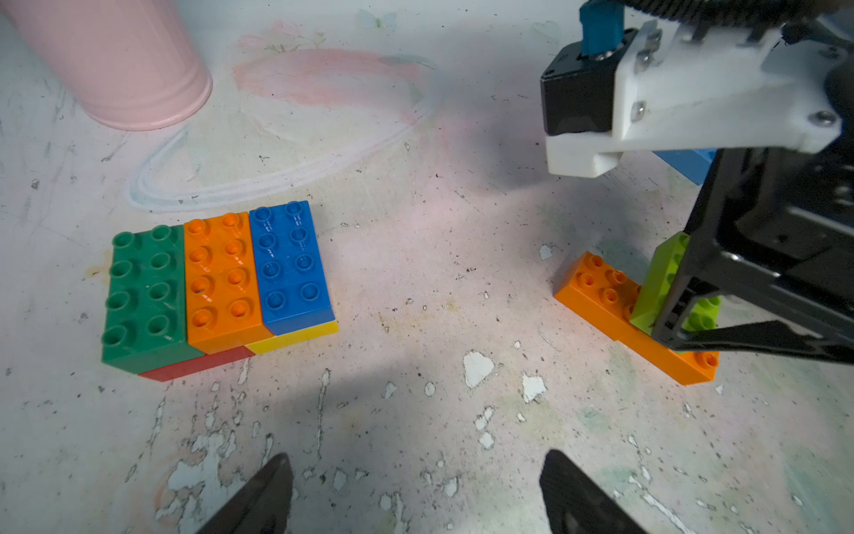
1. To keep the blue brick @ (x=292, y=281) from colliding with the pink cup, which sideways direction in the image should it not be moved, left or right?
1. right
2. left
2
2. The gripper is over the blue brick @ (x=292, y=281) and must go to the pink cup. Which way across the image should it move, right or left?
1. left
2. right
1
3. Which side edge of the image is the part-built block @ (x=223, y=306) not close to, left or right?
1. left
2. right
2
